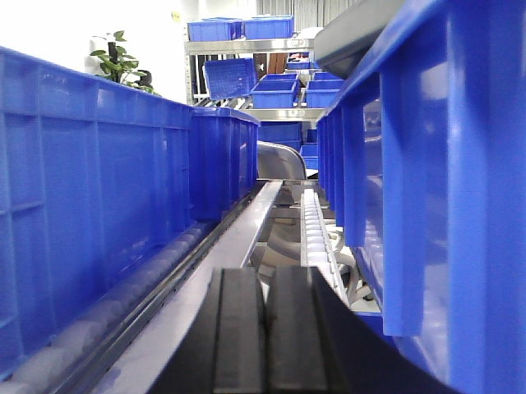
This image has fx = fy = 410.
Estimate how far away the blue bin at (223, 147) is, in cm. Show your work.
Actual size ~ 17.6 cm
Endpoints: (218, 220), (226, 108)
Size in pixels = sqrt((226 - 218)**2 + (220 - 108)**2) = 112 px
Distance = focal length * actual size / size in pixels = 410 * 17.6 / 112 = 64.4 cm
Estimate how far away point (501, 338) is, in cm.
13.0
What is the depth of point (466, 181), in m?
0.124
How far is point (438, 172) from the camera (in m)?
0.170
